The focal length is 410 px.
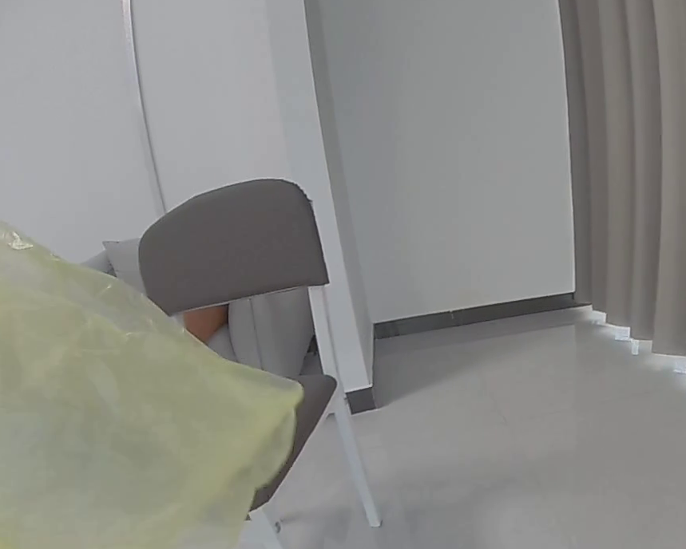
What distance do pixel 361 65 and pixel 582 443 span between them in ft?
6.09

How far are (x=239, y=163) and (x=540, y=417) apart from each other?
5.823 feet

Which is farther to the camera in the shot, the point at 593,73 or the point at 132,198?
the point at 132,198

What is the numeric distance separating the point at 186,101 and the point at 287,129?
41.67 inches

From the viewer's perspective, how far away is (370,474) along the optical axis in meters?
1.11

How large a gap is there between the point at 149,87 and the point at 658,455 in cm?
264.8

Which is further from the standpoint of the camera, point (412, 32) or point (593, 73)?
point (412, 32)

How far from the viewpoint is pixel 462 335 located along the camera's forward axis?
2.02 meters

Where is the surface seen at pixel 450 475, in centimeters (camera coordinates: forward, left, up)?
(100.9, -27.8, -54.5)

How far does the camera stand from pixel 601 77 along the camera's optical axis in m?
1.54

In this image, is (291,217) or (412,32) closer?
(291,217)

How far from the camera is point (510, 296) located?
6.897 ft

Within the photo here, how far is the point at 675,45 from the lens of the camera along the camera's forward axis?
3.421 ft

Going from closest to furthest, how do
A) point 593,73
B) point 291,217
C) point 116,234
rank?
point 291,217
point 593,73
point 116,234

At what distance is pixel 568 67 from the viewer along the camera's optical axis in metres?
1.83

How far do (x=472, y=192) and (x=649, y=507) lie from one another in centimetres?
164.4

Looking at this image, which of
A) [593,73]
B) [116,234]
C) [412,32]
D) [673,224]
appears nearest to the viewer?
[673,224]

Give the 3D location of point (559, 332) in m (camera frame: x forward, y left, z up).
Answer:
(1.825, -1.047, -0.248)

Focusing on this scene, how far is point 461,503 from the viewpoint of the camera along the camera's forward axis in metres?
0.89

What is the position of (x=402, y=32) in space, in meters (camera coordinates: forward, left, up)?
(1.900, -0.222, 1.153)

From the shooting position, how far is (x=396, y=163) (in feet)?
6.63

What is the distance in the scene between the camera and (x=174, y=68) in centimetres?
205.0

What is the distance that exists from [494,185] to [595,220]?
20.65 inches
